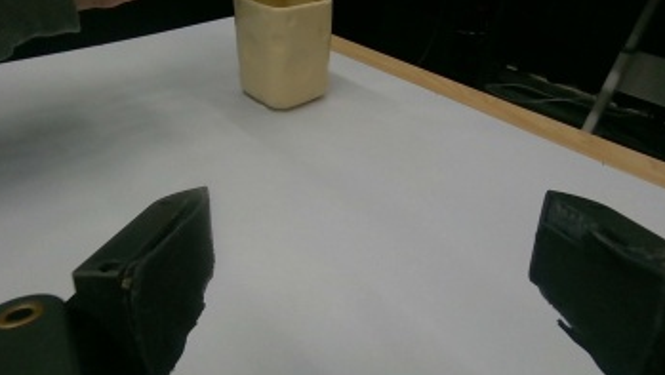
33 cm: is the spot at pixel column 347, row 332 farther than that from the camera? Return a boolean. false
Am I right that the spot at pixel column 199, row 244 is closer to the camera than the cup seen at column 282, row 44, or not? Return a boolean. true
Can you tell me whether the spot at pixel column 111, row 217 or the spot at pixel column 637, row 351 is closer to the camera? the spot at pixel column 637, row 351
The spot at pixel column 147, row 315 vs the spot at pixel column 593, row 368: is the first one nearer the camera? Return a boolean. true
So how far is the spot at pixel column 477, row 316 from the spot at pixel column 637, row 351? approximately 20.6 cm
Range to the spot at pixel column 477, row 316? approximately 26.2 cm
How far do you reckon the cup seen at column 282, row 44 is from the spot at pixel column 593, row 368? approximately 35.9 cm
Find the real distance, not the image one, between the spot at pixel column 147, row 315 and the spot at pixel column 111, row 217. approximately 28.4 cm
